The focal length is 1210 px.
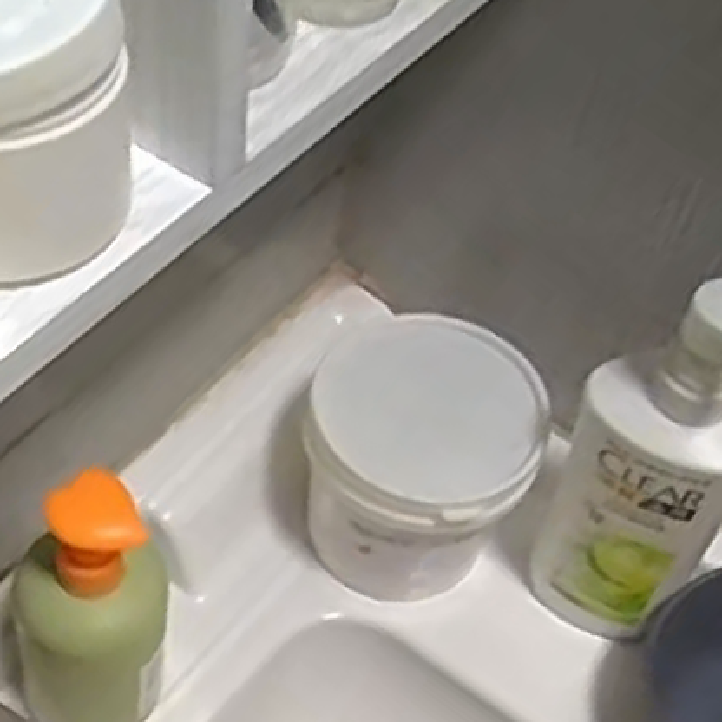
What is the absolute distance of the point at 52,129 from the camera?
12.64 inches

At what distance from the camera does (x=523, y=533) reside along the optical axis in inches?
29.33

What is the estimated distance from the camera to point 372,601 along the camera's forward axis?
0.705 meters

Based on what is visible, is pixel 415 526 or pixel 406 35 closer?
pixel 406 35

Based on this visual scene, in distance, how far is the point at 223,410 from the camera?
72.4 cm

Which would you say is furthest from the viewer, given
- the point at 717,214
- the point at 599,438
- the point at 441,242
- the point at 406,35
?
the point at 441,242

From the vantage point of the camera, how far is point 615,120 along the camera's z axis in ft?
2.133

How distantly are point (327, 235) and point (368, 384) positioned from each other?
0.152 m

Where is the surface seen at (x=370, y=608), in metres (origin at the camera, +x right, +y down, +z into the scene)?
(0.005, 0.145, 0.703)

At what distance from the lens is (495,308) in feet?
2.477

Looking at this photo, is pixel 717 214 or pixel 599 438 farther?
pixel 717 214

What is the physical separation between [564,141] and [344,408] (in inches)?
7.24

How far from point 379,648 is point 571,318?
0.742 ft

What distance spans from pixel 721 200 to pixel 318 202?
22.8cm

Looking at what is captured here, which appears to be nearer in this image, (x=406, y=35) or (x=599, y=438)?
(x=406, y=35)

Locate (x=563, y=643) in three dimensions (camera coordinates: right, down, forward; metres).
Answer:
(0.117, 0.165, 0.715)

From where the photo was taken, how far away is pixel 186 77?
37.2 centimetres

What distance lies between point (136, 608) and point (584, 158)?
0.334 metres

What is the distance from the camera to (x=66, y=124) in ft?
1.060

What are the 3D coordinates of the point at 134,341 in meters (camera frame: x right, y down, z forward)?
(-0.144, -0.013, 0.756)

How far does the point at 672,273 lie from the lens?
0.697 meters

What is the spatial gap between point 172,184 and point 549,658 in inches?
16.99

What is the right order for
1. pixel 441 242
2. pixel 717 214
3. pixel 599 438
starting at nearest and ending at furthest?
pixel 599 438 < pixel 717 214 < pixel 441 242
